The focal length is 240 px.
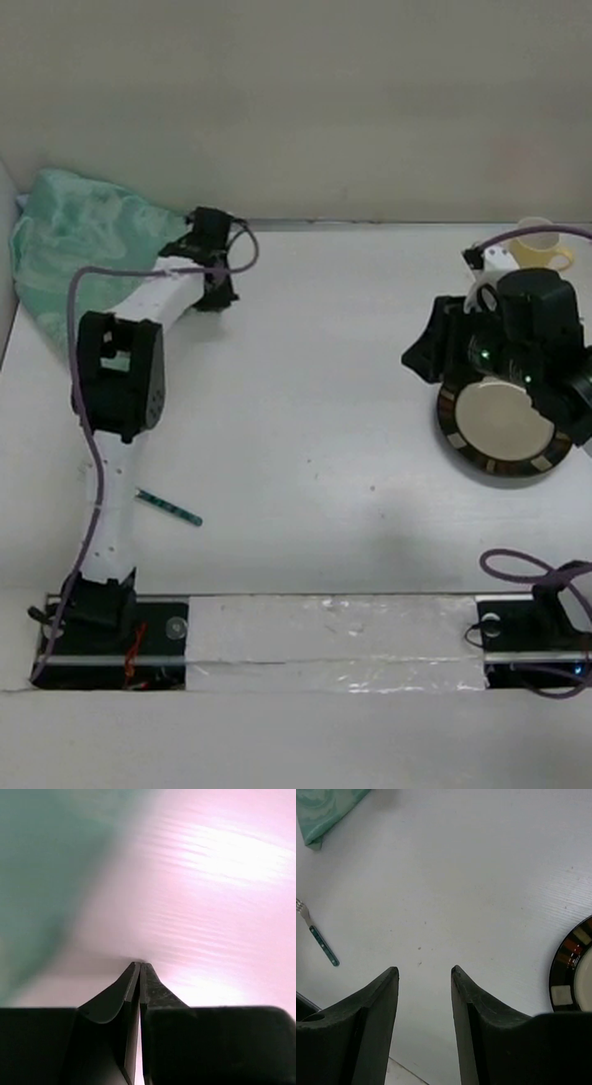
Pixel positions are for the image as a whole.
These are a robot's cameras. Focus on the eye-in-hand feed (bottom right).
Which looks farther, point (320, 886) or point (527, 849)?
point (320, 886)

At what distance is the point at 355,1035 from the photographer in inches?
2.62

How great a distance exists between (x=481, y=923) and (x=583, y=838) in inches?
7.33

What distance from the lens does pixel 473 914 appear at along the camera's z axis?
40.0cm

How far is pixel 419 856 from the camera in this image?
443mm

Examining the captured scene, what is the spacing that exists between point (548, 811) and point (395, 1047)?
46.5 cm

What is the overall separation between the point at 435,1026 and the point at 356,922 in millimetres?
256

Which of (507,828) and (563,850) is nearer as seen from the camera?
(563,850)

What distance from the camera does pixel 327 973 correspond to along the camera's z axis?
508mm

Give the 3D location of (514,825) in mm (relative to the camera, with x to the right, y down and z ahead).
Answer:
(112, -175, 388)

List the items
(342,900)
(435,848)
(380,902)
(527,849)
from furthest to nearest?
(342,900) > (380,902) > (435,848) > (527,849)

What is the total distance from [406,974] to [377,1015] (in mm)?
354

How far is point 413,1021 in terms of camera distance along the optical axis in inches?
16.84

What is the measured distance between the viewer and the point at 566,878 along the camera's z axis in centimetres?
35.4

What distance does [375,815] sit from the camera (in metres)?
0.491

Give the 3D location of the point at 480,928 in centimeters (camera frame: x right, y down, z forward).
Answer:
(5.7, -1.3, 39.4)

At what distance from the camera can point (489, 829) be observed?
1.316ft
